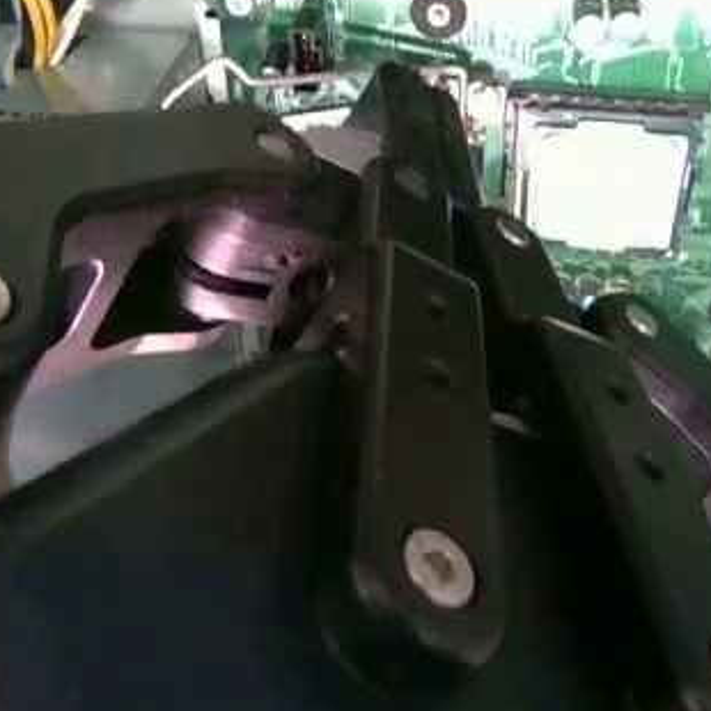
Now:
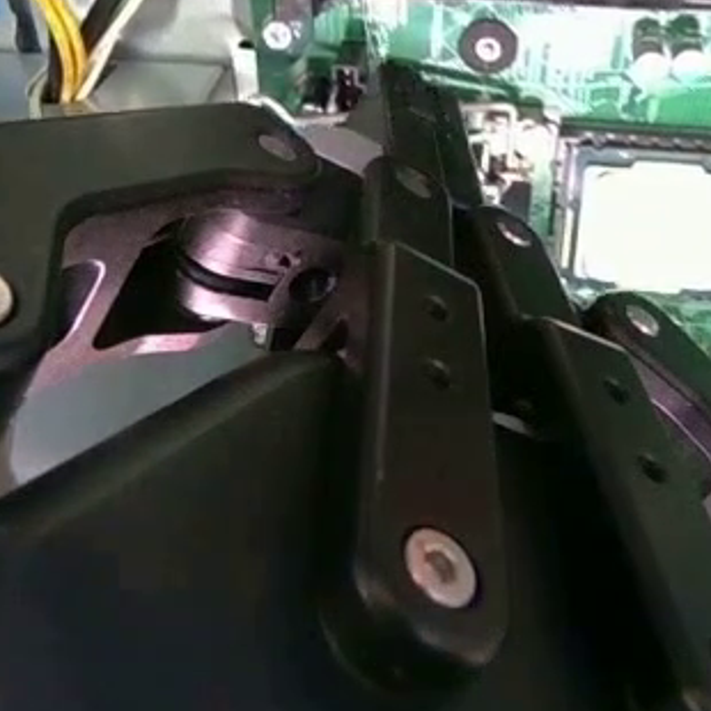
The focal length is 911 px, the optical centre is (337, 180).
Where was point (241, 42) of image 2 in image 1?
[207, 11]
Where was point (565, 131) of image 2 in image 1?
[513, 93]
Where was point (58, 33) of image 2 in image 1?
[30, 1]
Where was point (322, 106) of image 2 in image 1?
[281, 69]
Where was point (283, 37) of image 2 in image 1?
[244, 4]
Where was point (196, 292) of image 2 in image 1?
moved
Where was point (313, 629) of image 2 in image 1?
on the gripper
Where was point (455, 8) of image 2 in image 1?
out of view
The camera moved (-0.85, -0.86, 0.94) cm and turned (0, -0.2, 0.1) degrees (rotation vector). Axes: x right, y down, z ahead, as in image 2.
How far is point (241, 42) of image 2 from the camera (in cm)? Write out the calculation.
Same point in image 1: (207, 11)
Lens distortion: small
Corrected for the turn = (207, 11) rotated by (0, 0.2, -0.1) degrees = (210, 11)
Parallax in x = 210 − 241 = -31 px
Pixels from centre = 210 − 337 = -127 px
Depth = (focal length × move right − pixels from centre × move ahead) / parallax = (911 × (-0.85) − (-127) × 0.94) / (-31) = (-774.35 − (-119.38)) / (-31) = -654.97 / (-31) = 21.1 cm
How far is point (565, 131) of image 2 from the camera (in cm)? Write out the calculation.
Same point in image 1: (513, 93)
Lens distortion: small
Corrected for the turn = (513, 93) rotated by (0, 0.2, -0.1) degrees = (516, 93)
Parallax in x = 516 − 565 = -49 px
Pixels from centre = 516 − 337 = 179 px
Depth = (focal length × move right − pixels from centre × move ahead) / parallax = (911 × (-0.85) − 179 × 0.94) / (-49) = (-774.35 − 168.26) / (-49) = -942.61 / (-49) = 19.2 cm
